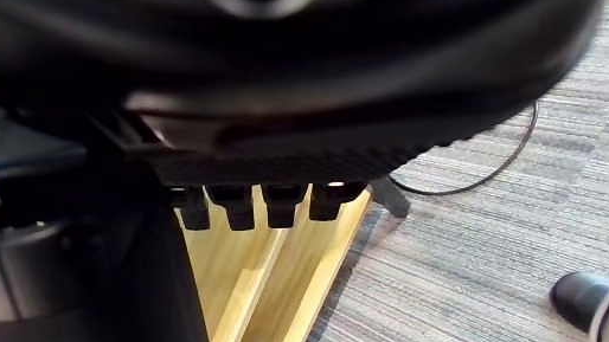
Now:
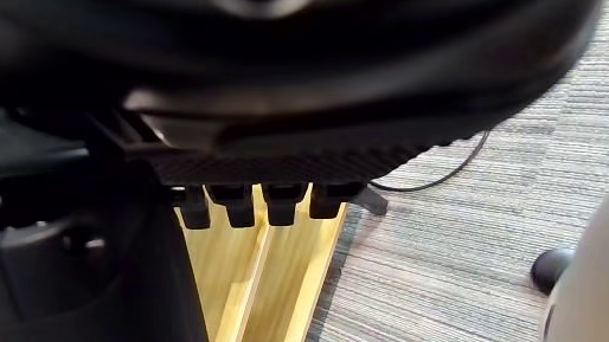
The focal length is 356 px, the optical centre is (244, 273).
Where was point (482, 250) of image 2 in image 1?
[503, 264]
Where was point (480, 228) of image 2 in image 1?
[503, 242]
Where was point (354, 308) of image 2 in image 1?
[361, 310]
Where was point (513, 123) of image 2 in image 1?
[551, 136]
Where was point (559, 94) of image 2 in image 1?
[604, 111]
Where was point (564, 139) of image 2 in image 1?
[603, 158]
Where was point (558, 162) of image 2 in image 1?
[593, 182]
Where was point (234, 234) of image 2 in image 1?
hidden
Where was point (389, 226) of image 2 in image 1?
[408, 230]
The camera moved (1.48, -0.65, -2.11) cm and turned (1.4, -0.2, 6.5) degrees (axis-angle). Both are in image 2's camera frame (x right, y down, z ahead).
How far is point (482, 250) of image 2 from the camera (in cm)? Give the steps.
In image 1: (503, 264)
Lens distortion: small
Corrected for the turn = (503, 264) rotated by (-1.4, 0.2, -6.5) degrees = (502, 243)
Parallax in x = 502 − 482 = 20 px
Pixels from centre = 502 − 244 = 258 px
Depth = (focal length × move right − pixels from centre × move ahead) / parallax = (356 × 1.48 − 258 × (-2.11)) / 20 = (526.88 − (-544.38)) / 20 = 1071.26 / 20 = 53.6 cm
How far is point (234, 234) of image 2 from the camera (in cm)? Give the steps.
In image 1: hidden, so can't triangulate
Depth by eye ≈ 43.7 cm
